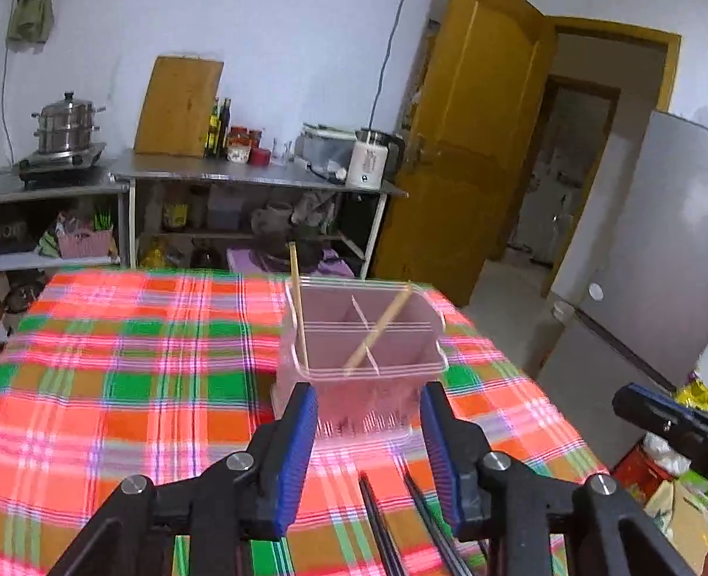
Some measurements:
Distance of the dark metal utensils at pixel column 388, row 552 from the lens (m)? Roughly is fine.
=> Depth: 0.25 m.
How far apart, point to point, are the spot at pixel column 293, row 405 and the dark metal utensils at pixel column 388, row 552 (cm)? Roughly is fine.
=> Roughly 24 cm in a straight line.
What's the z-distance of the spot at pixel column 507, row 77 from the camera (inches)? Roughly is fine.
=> Close to 61 in.
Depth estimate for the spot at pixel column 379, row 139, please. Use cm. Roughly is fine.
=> I'd estimate 138 cm.
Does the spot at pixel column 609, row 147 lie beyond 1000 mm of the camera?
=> Yes
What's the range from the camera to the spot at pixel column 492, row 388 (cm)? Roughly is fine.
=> 47 cm or so.
